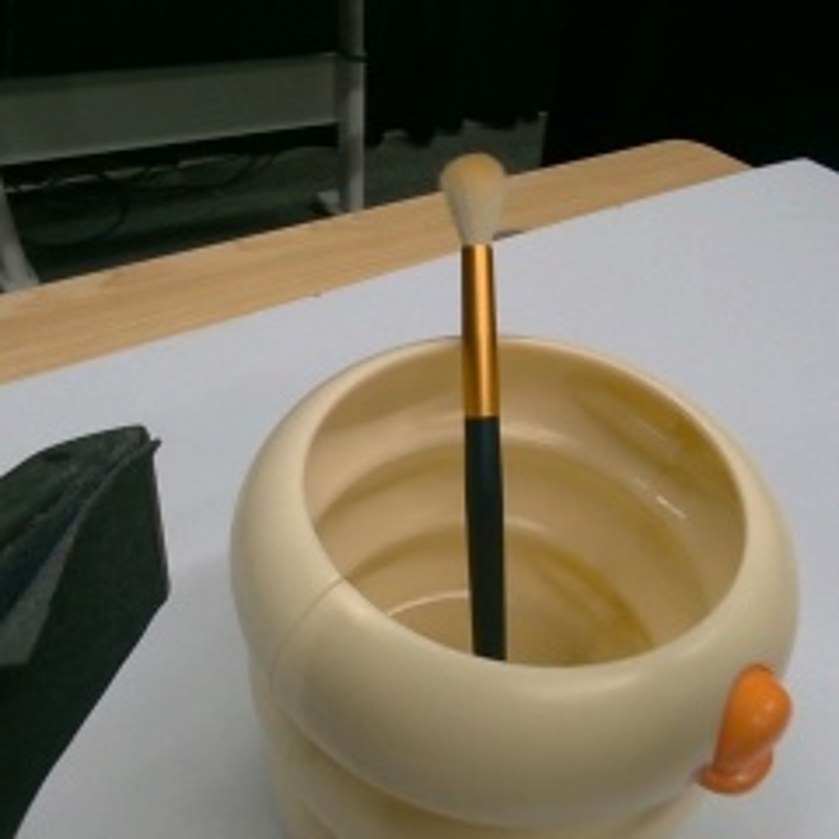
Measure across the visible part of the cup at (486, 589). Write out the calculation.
Real size ~ 9.3 cm
Endpoints: (235, 589), (795, 589)
Size in pixels = 795 - 235 = 560 px
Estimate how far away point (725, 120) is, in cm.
128.1
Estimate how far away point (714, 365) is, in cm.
33.5
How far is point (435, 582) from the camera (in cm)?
20.7
